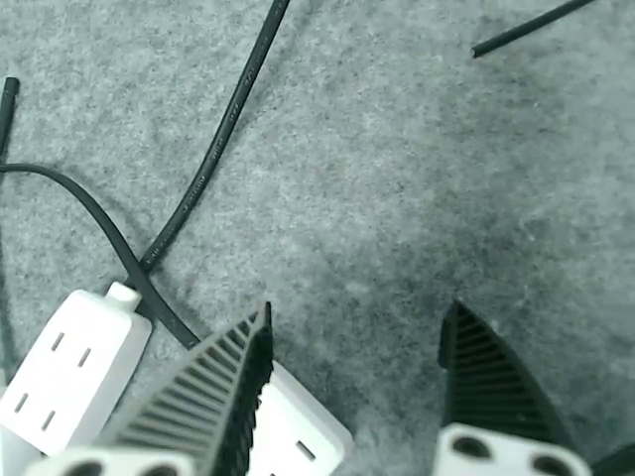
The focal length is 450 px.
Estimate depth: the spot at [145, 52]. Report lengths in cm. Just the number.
19.4
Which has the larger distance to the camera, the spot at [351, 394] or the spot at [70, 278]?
spot at [70, 278]
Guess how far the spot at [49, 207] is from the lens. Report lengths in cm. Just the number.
18.6
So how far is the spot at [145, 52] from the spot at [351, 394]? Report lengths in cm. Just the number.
16.4
